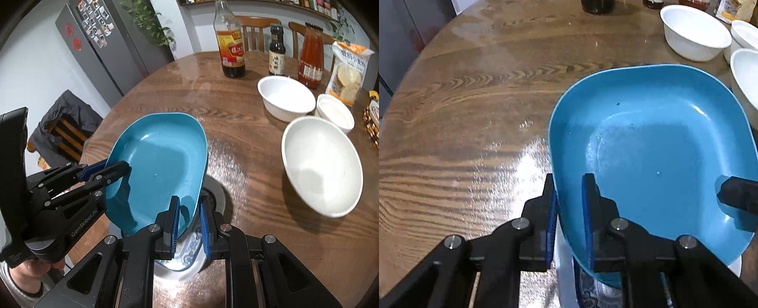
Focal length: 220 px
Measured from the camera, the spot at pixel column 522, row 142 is 0.224 meters away.
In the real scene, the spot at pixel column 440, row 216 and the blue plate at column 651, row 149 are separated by 0.200 meters, point to point.
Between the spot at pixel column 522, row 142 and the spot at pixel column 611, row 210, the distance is 0.151 meters.
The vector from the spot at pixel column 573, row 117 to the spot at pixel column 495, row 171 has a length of 0.112 meters.
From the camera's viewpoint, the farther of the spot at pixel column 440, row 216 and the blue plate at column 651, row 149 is the spot at pixel column 440, row 216.
